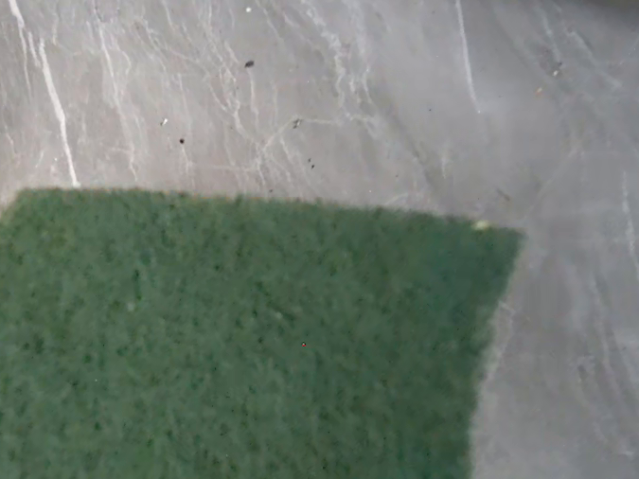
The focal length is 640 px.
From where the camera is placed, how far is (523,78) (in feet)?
0.821

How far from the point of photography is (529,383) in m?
0.222

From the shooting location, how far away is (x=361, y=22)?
252 mm

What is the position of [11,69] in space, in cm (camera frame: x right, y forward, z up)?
(-12.1, 24.1, 6.2)

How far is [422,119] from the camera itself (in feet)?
0.801

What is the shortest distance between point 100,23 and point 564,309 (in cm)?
19.8

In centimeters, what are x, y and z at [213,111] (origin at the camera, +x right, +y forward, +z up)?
(-4.1, 24.1, 4.4)

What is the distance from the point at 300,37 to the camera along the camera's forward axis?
0.250 meters

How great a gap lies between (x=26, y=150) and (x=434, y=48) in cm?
15.8

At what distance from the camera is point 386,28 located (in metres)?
0.252

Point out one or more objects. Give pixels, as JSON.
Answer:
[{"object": "green-topped sponge", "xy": [214, 422]}]

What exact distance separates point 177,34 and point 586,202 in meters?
0.161

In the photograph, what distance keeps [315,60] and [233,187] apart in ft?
0.183

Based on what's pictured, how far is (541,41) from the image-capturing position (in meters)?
0.255

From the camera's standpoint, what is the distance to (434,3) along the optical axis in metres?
0.256
